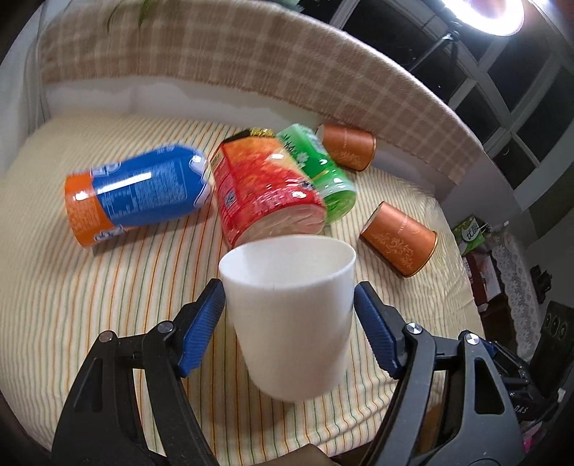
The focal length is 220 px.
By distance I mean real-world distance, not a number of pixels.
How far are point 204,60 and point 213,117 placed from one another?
9.5 centimetres

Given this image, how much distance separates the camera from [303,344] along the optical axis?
8.8cm

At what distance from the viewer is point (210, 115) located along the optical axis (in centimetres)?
29.1

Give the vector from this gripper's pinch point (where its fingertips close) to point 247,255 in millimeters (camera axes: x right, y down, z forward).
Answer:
(-24, -18, 1)

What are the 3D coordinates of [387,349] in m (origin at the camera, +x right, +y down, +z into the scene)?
(0.036, 0.045, 0.066)

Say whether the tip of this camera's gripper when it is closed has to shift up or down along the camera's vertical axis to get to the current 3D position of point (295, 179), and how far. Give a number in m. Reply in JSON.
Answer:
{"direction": "up", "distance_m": 0.069}

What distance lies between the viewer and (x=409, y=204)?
0.37 meters

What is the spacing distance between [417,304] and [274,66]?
370 millimetres

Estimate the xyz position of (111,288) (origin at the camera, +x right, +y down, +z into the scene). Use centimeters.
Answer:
(-14.3, 5.0, 13.1)

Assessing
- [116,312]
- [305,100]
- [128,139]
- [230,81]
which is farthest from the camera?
[305,100]

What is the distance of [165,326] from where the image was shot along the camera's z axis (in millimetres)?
70

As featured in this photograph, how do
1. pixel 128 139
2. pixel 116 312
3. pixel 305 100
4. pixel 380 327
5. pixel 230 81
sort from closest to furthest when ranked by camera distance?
pixel 380 327, pixel 116 312, pixel 128 139, pixel 230 81, pixel 305 100

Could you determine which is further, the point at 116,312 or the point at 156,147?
the point at 156,147

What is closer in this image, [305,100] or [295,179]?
[295,179]

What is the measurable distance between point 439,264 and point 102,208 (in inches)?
17.39

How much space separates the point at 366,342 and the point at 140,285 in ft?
0.71

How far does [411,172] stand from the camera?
423 millimetres

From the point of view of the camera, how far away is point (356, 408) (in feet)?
0.48

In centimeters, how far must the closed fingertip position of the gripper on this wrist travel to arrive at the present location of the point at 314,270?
1.8

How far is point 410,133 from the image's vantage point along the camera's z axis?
0.33 meters

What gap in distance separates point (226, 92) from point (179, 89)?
0.230ft

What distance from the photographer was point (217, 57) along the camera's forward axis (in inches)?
8.39

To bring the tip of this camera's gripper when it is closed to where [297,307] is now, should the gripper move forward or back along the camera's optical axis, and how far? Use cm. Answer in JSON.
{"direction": "back", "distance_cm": 4.7}

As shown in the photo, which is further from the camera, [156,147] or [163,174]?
[156,147]

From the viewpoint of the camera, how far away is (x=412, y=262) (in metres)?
0.23

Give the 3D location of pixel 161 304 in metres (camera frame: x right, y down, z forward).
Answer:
(-0.099, 0.061, 0.145)

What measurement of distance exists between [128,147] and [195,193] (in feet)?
0.50
